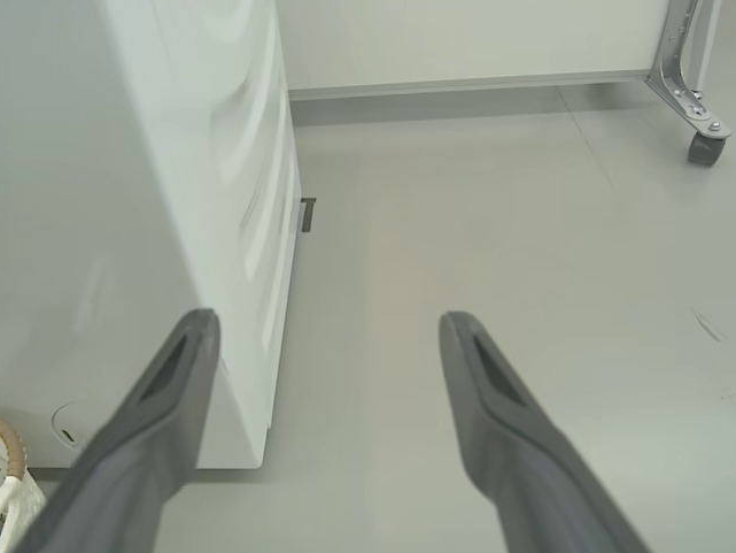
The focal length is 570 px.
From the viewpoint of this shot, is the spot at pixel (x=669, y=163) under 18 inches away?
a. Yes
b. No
b.
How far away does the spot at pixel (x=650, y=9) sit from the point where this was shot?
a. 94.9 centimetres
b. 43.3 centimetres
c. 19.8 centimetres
a.
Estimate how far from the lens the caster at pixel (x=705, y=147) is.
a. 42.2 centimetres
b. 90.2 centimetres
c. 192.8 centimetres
b.
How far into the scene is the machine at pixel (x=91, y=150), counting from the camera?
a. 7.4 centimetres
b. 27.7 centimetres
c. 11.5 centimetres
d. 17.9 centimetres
b.
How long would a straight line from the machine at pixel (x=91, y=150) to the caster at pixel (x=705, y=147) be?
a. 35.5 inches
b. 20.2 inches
a.
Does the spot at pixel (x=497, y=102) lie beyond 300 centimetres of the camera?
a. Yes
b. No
b.
